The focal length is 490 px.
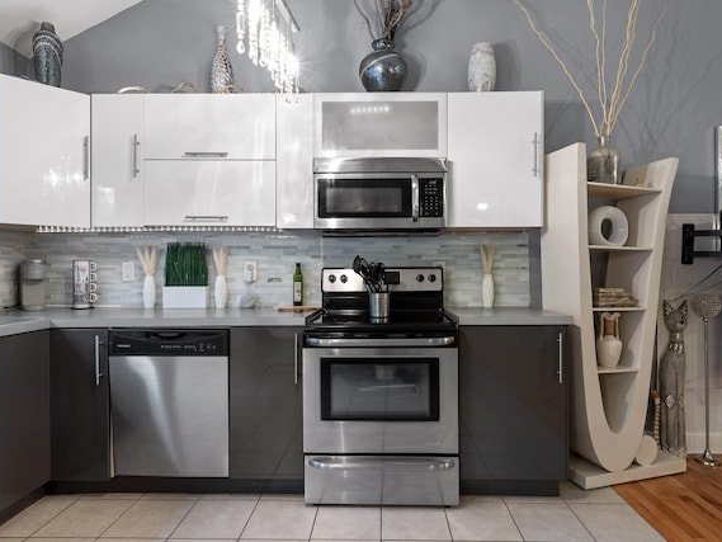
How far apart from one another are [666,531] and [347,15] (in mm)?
3196

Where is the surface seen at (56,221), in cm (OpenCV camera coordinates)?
(-163, -26, 266)

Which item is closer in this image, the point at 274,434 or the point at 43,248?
the point at 274,434

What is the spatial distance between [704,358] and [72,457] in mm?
3387

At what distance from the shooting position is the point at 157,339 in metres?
2.43

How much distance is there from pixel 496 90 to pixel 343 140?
106 centimetres

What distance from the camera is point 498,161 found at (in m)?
2.65

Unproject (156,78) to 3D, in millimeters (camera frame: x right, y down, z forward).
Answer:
(-1260, -1191, 3061)

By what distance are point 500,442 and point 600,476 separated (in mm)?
615

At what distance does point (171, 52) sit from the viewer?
10.0 ft

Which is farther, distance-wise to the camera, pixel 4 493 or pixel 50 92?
pixel 50 92

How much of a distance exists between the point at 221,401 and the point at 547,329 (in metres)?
1.64

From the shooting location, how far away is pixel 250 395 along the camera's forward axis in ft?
7.94

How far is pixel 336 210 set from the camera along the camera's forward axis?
2.66 metres

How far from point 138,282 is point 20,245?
730 millimetres

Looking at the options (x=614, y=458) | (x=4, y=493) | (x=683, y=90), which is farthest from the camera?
(x=683, y=90)

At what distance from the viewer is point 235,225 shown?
2.73 metres

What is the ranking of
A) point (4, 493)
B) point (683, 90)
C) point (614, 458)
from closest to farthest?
point (4, 493)
point (614, 458)
point (683, 90)

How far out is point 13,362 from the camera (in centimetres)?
220

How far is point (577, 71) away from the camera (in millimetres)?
2993

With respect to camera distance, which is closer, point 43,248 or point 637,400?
point 637,400

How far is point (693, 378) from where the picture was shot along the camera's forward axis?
2.95 m

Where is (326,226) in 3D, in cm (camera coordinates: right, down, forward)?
(-18, -24, 265)
